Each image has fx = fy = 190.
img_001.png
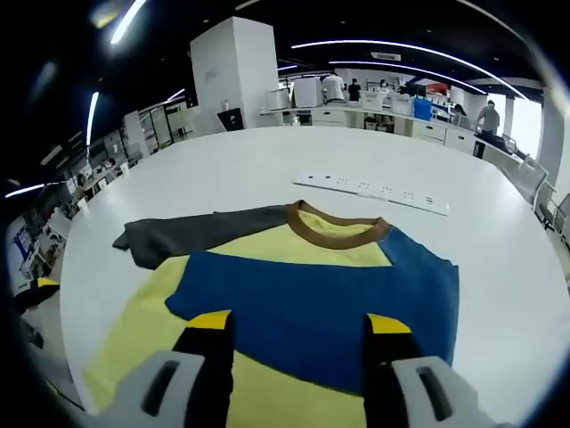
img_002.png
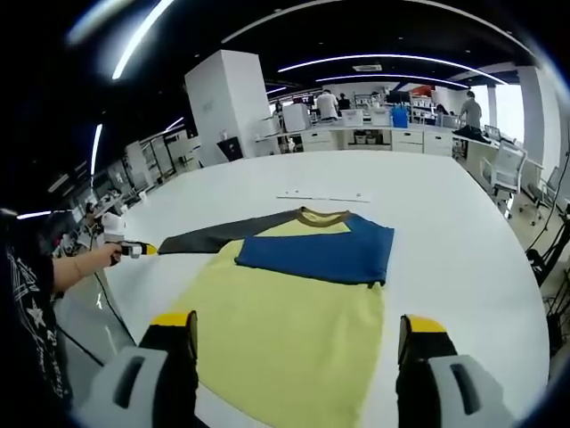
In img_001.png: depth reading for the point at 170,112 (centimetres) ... 382.4
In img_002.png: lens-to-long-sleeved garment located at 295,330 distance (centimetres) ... 23.3
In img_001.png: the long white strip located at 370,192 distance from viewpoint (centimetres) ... 31.0
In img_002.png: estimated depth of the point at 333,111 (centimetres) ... 365.4
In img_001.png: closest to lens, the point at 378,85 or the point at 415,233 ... point at 415,233
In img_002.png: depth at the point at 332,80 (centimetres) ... 497.0
